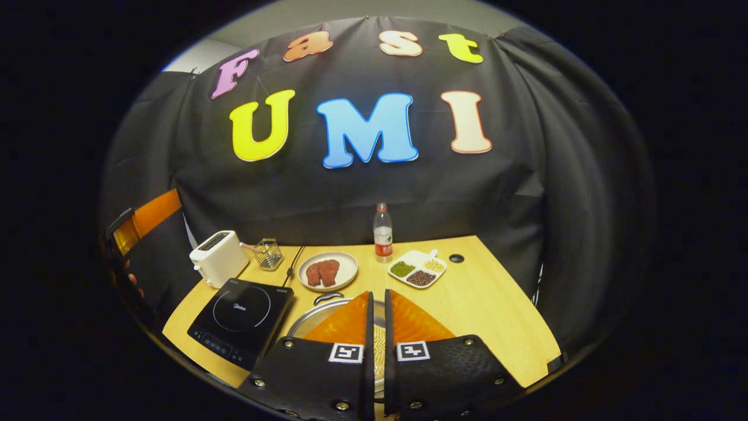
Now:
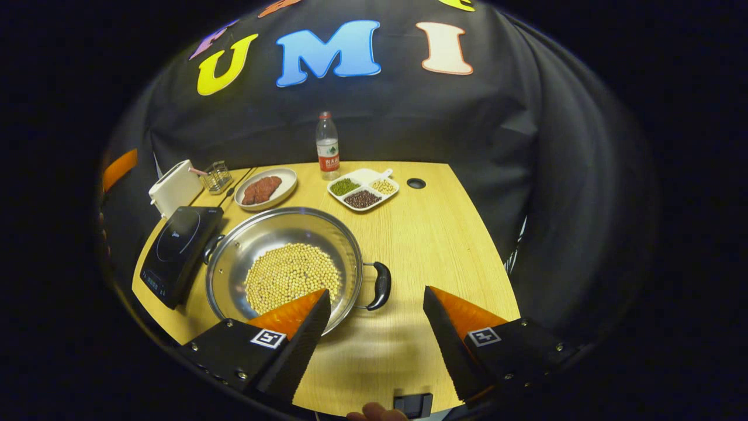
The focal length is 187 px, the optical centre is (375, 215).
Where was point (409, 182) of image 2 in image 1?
[450, 258]
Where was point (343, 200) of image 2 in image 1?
[406, 280]
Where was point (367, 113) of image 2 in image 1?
[409, 200]
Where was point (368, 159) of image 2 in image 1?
[412, 240]
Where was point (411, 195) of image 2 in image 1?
[456, 269]
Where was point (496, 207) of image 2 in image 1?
[518, 261]
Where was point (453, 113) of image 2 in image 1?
[478, 192]
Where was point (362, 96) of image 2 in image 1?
[404, 184]
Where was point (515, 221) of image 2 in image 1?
[534, 268]
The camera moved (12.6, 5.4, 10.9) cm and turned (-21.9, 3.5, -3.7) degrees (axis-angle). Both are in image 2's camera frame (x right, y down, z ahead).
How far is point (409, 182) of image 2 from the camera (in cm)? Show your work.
Same point in image 1: (450, 258)
Lens distortion: too large to triangulate
Estimated depth ≈ 52.2 cm
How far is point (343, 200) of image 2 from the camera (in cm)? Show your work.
Same point in image 1: (406, 280)
Lens distortion: too large to triangulate
Estimated depth ≈ 44.4 cm
